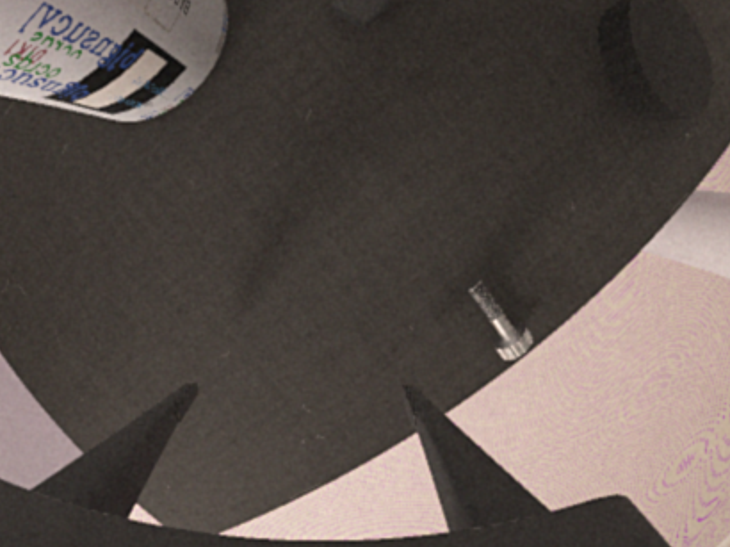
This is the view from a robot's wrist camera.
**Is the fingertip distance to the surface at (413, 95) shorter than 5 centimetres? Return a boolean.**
false

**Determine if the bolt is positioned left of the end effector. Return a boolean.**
false

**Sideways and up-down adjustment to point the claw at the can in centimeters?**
4 to the left and 9 up

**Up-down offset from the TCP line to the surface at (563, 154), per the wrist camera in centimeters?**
8 up

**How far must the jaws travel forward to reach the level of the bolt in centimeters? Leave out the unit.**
1

